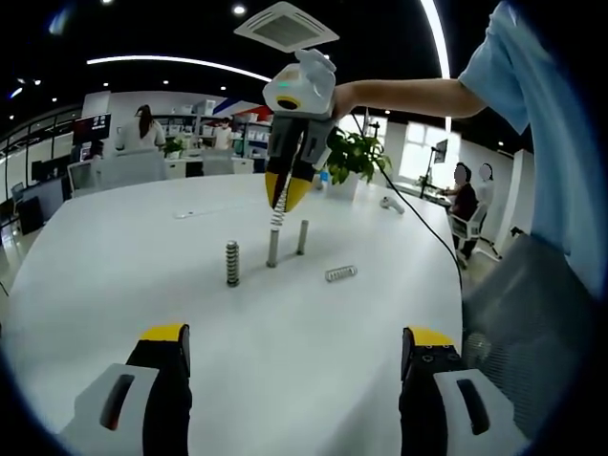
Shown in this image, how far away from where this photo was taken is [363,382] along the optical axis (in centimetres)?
13.2

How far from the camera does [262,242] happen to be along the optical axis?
363 millimetres

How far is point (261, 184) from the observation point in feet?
3.086

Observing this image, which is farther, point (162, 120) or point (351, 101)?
point (162, 120)

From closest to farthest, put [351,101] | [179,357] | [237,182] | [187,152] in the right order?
[179,357], [351,101], [237,182], [187,152]

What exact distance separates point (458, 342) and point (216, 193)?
76.2 cm

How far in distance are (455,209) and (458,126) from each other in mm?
3210

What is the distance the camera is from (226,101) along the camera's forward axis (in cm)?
506.4

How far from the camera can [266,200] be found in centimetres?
65.7

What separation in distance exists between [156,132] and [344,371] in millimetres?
2577

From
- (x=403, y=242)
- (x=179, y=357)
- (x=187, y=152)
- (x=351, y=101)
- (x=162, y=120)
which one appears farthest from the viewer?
(x=162, y=120)

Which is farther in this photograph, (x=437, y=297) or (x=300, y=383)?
(x=437, y=297)

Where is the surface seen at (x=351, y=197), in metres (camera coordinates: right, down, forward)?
(0.216, -0.140, 0.898)

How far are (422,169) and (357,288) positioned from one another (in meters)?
5.413

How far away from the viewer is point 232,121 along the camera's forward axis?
3.778 meters

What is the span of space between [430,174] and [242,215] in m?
2.947

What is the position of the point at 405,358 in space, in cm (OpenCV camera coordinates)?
(5.2, 6.6, 7.7)

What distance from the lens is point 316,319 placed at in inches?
8.08

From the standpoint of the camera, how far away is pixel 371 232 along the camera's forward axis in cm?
50.9

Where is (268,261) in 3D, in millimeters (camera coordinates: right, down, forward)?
(-53, 49, 290)

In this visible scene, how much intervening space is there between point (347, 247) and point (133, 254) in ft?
1.305

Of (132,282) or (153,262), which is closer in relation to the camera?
(132,282)

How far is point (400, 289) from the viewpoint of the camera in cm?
27.9
